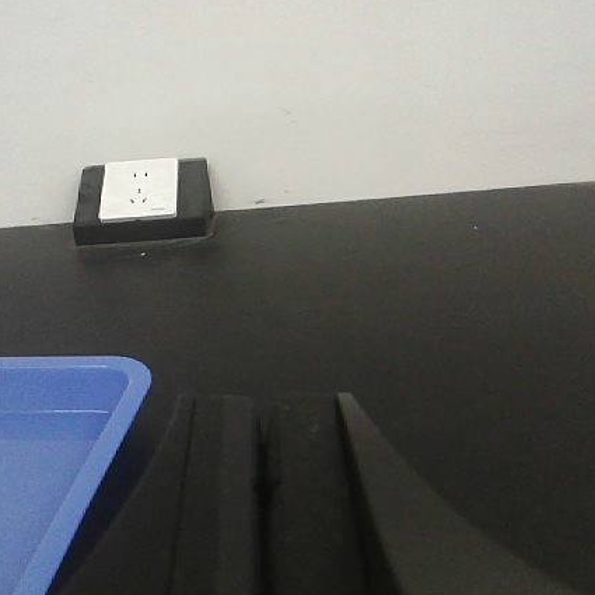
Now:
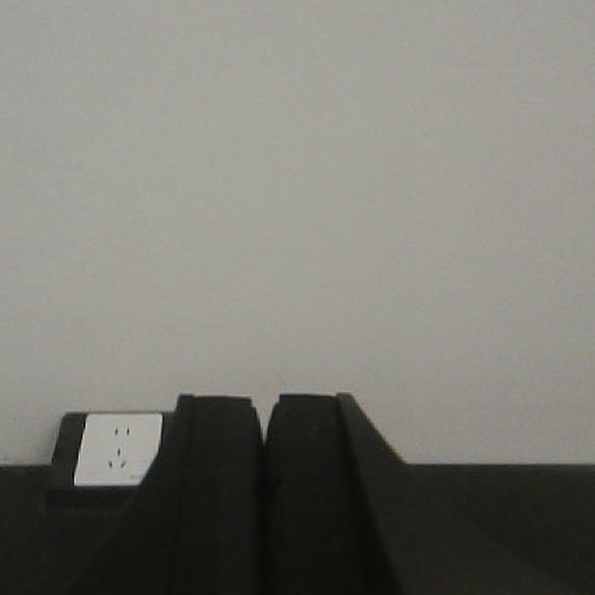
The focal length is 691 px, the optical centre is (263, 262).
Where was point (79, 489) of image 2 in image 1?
[104, 223]
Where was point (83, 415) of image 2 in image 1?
[101, 166]
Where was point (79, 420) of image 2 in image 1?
[97, 170]
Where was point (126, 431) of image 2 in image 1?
[144, 175]
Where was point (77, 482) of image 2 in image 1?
[102, 218]
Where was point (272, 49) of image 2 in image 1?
out of view
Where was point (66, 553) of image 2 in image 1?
[97, 267]
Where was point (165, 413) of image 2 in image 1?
[180, 160]
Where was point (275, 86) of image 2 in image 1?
out of view
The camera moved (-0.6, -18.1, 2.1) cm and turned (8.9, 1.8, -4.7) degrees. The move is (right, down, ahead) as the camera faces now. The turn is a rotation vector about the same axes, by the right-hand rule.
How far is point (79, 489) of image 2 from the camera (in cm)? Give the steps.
In image 1: (104, 223)
Lens distortion: small
With the camera's turn undone = (104, 223) rotated by (-8.9, -1.8, 4.7) degrees = (80, 317)
Disparity in y = 317 − 489 = -172 px
Pixels from centre = 317 − 262 = 55 px
Depth = (focal length × move down − pixels from centre × move ahead) / disparity = (691 × (-18.1) − 55 × 2.1) / (-172) = (-12507.1 − 115.5) / (-172) = -12622.6 / (-172) = 73.4 cm
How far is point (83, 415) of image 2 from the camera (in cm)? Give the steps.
In image 1: (101, 166)
Lens distortion: small
With the camera's turn undone = (101, 166) rotated by (-8.9, -1.8, 4.7) degrees = (84, 260)
Disparity in y = 260 − 415 = -155 px
Pixels from centre = 260 − 262 = -2 px
Depth = (focal length × move down − pixels from centre × move ahead) / disparity = (691 × (-18.1) − (-2) × 2.1) / (-155) = (-12507.1 − (-4.2)) / (-155) = -12502.9 / (-155) = 80.7 cm
